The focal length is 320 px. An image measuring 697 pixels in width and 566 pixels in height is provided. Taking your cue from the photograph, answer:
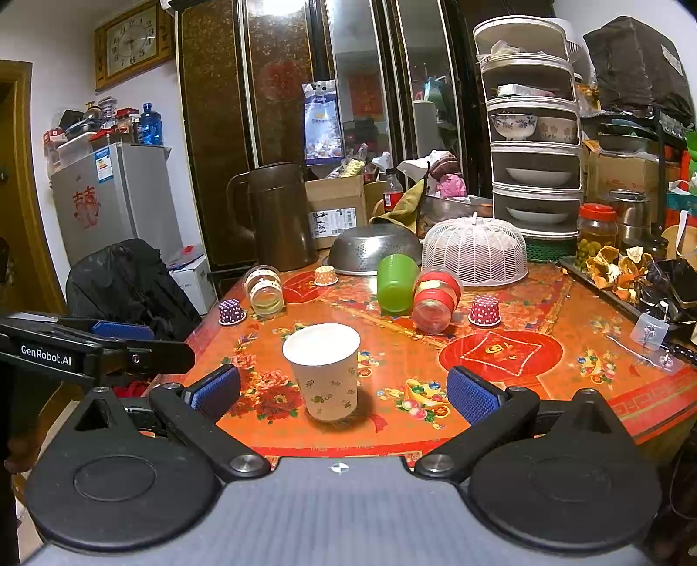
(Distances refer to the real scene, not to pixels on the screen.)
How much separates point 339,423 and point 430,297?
0.653 ft

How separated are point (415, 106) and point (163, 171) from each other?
146.0 cm

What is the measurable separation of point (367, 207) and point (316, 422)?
2.290 ft

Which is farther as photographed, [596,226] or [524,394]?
[596,226]

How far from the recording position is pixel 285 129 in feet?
3.946

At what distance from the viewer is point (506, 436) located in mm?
66

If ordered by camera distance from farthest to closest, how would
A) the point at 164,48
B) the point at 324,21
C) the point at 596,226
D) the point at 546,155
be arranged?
the point at 164,48 → the point at 324,21 → the point at 546,155 → the point at 596,226

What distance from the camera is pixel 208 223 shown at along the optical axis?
1.344 m

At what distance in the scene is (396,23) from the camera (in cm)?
102.4

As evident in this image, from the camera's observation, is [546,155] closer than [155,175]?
Yes

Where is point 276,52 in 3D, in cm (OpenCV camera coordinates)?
(-27.9, -99.6, 107.2)

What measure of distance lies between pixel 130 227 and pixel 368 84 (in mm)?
1231

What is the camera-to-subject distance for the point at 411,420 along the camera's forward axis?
0.955 feet

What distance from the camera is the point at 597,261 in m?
0.444

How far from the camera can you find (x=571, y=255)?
583 mm

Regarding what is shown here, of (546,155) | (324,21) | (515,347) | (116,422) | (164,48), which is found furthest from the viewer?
(164,48)

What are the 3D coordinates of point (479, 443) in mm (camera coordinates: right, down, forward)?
(30, 34, 62)

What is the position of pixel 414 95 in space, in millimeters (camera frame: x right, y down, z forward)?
(297, -822, 1168)

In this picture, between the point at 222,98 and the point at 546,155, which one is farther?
the point at 222,98

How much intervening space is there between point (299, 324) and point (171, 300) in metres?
0.840

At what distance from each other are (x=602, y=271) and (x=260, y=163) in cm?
125.5

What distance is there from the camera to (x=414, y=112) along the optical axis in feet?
3.929

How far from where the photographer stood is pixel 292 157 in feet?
4.080
